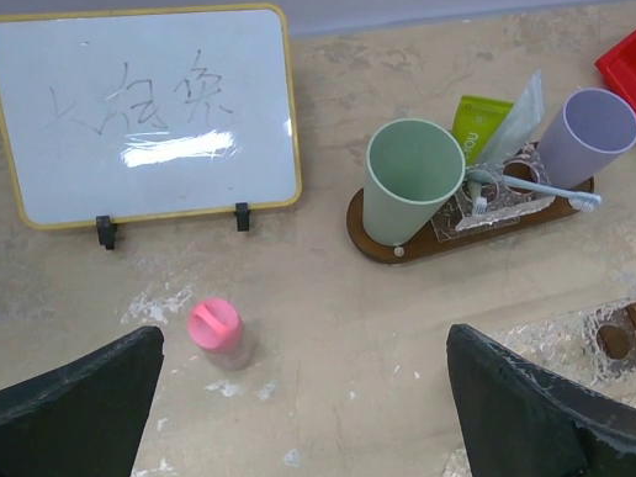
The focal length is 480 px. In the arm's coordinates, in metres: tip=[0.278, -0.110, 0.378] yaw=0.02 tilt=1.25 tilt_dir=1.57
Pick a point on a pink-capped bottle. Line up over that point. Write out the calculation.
Pink-capped bottle: pixel (213, 324)
Where the gripper would land: (297, 426)
Gap right in the picture ≈ -0.068 m
Gap up in the picture ≈ 0.064 m
Picture right, in the arm's axes = (cos(yaw), sin(yaw)) = (cos(0.02), sin(0.02)) = (1.000, 0.020)
Picture up, in the arm's axes = (-sin(yaw), cos(yaw)) = (-0.020, 1.000)
Move = gap right × picture right + gap up × picture up = -0.068 × (1.000, 0.020) + 0.064 × (-0.020, 1.000) = (-0.069, 0.063) m
New position = tip + move = (0.278, -0.110) + (-0.069, 0.063) = (0.209, -0.047) m
Distance to move = √((-0.069)² + 0.063²) = 0.093 m
Lined up before moving (within 0.02 m)? 0.093 ≥ 0.02, so no
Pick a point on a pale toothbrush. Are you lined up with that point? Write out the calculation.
Pale toothbrush: pixel (583, 201)
Where the gripper would land: (297, 426)
Gap right in the picture ≈ 0.247 m
Gap up in the picture ≈ 0.174 m
Picture right, in the arm's axes = (cos(yaw), sin(yaw)) = (cos(0.02), sin(0.02)) = (1.000, 0.020)
Picture up, in the arm's axes = (-sin(yaw), cos(yaw)) = (-0.020, 1.000)
Move = gap right × picture right + gap up × picture up = 0.247 × (1.000, 0.020) + 0.174 × (-0.020, 1.000) = (0.244, 0.179) m
New position = tip + move = (0.278, -0.110) + (0.244, 0.179) = (0.522, 0.069) m
Distance to move = √(0.244² + 0.179²) = 0.303 m
Lined up (within 0.02 m)? 0.303 ≥ 0.02, so no
